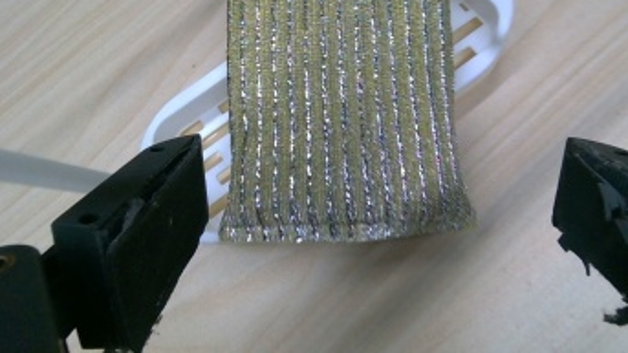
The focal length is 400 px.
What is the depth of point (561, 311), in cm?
14.7
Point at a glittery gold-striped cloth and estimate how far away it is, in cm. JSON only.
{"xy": [345, 174], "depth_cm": 14.1}
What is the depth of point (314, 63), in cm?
14.8
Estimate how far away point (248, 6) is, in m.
0.151
